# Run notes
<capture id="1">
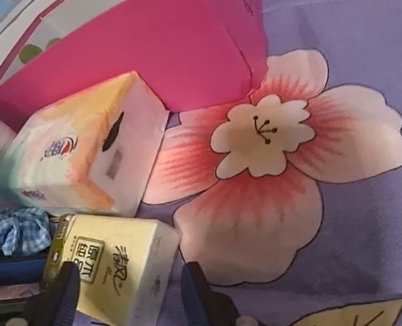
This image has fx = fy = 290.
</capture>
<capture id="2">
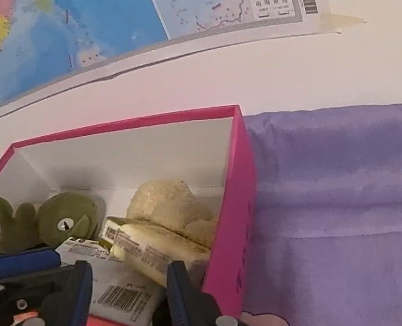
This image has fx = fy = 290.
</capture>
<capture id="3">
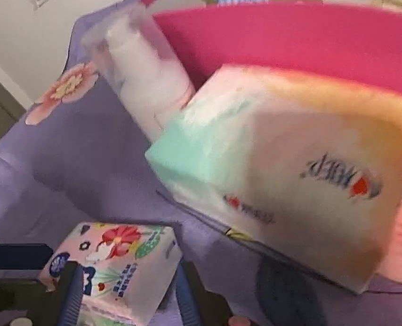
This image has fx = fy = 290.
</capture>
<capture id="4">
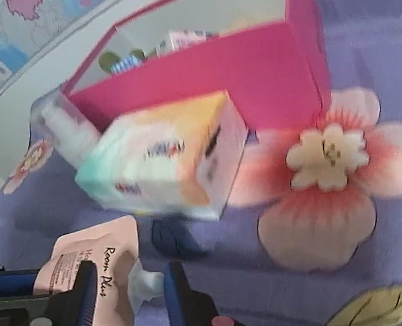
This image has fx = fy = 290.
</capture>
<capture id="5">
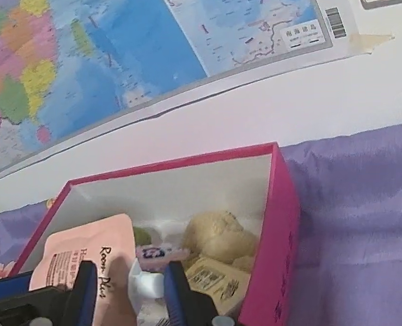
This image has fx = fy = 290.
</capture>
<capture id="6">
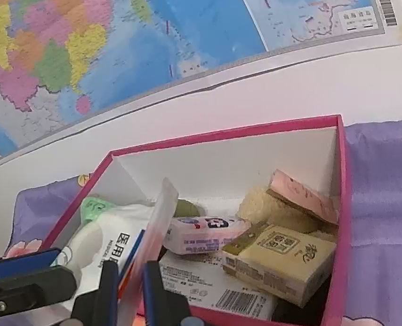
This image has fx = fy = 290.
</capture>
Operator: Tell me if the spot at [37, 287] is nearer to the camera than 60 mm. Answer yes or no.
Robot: No
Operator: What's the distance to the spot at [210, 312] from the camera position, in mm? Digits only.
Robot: 142
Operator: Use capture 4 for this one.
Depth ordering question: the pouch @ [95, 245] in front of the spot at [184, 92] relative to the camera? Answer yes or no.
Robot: Yes
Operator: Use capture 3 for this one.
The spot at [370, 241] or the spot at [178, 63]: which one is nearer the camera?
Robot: spot at [370, 241]
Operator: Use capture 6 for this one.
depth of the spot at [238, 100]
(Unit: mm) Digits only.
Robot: 332
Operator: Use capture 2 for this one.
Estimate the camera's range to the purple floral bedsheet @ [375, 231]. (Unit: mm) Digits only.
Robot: 226
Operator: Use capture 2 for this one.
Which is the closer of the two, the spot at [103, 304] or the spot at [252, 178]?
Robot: spot at [103, 304]
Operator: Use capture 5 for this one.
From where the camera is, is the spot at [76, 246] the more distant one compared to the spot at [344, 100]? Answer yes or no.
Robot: No
